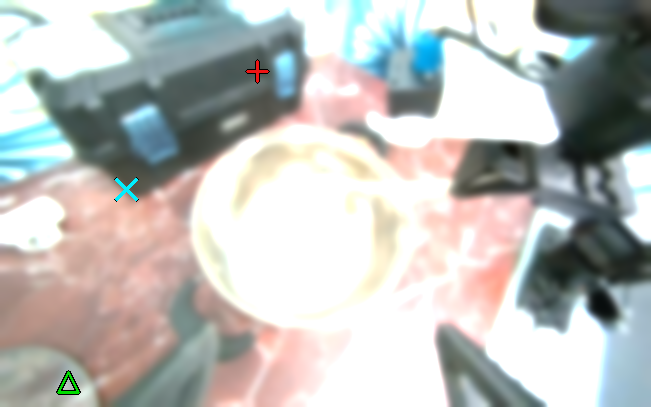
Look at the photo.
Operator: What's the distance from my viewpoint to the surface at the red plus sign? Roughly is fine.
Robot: About 40 centimetres
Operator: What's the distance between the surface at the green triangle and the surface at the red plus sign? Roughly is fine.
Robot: About 47 centimetres
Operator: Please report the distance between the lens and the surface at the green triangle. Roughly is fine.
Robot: About 26 centimetres
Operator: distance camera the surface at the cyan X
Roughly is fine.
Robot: About 37 centimetres
